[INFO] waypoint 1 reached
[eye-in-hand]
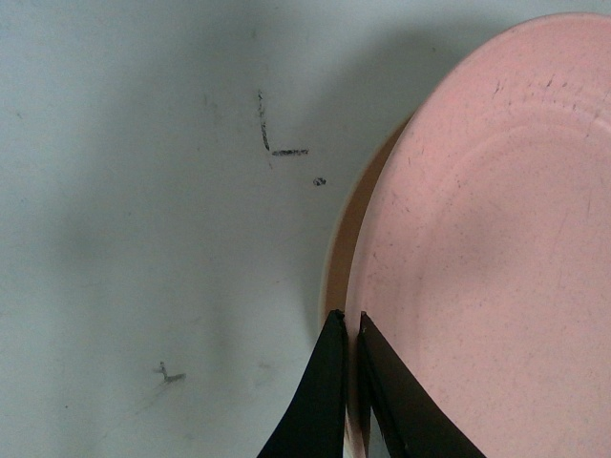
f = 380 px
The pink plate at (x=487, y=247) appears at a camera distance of 5.5 inches.
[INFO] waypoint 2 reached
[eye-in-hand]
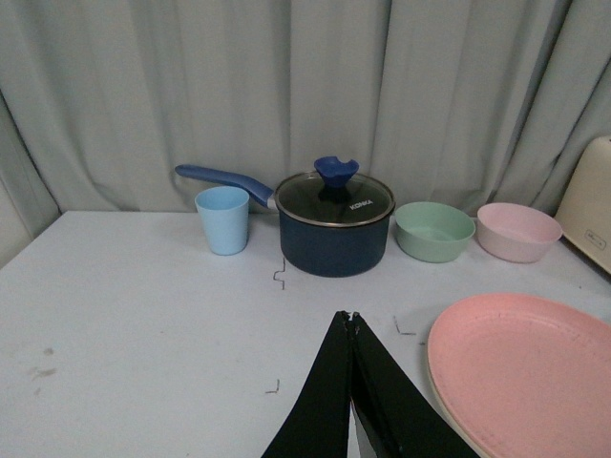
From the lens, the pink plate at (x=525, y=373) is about 15.0 inches away.
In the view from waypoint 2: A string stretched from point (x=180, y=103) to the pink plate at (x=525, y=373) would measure 21.4 inches.
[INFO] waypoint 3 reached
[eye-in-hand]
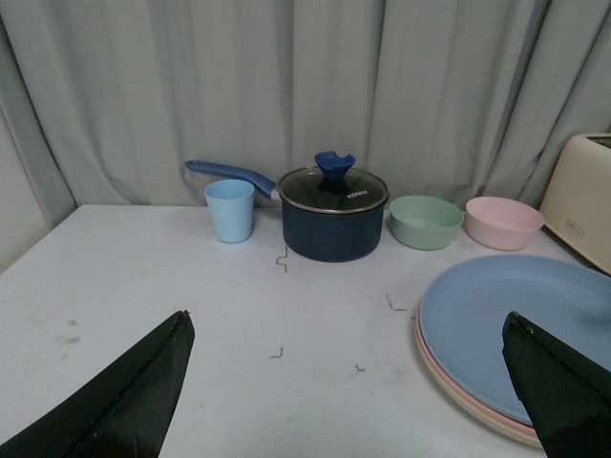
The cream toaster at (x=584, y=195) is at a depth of 22.2 inches.
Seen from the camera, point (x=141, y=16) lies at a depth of 20.1 inches.
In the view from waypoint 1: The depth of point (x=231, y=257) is 6.6 inches.
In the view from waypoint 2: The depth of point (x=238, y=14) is 18.7 inches.
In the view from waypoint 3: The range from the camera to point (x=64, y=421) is 2.5 inches.
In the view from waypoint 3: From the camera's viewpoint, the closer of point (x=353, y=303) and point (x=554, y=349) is point (x=554, y=349).
